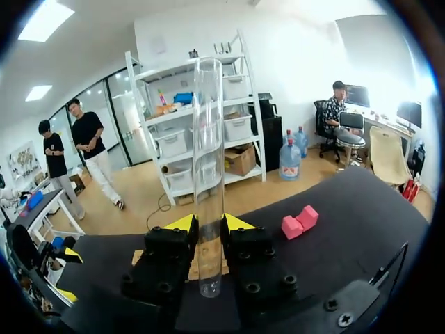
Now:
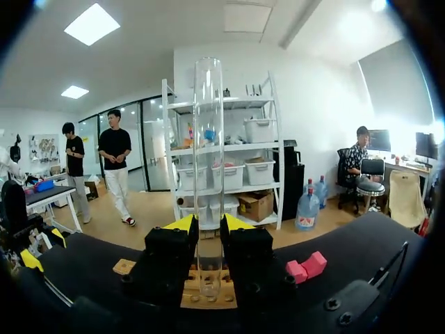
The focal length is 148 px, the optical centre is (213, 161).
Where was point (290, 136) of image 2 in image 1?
[264, 90]
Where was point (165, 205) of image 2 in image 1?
[151, 177]
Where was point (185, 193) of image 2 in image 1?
[168, 161]
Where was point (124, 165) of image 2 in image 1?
[102, 148]
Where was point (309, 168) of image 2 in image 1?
[287, 119]
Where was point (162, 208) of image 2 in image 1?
[148, 180]
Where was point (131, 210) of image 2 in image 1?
[119, 191]
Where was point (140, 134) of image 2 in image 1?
[111, 111]
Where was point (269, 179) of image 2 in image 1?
[248, 133]
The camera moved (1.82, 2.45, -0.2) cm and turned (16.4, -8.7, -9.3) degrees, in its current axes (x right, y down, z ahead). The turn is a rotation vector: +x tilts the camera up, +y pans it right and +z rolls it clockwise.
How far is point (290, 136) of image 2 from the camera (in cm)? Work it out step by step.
Match in image 1: (264, 90)
Lens distortion: too large to triangulate
Depth by eye ≈ 178.3 cm
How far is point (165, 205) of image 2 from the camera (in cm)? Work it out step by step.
Match in image 1: (151, 177)
Lens distortion: small
Corrected for the turn = (151, 177) rotated by (-16.4, 8.7, 9.3) degrees = (168, 211)
Disparity in y = 211 - 205 = 6 px, too small to triangulate
Depth by eye ≈ 256.5 cm
